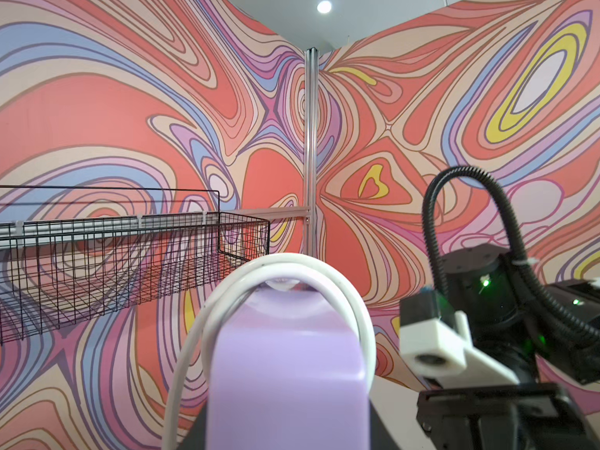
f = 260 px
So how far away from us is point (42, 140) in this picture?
~361 mm
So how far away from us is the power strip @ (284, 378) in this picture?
~52 mm
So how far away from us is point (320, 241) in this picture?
~937 mm
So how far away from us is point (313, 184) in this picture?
~927 mm
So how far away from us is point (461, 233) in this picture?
~699 mm
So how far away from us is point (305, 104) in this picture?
~909 mm
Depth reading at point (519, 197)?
~630 mm
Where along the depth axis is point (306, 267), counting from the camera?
~93 mm
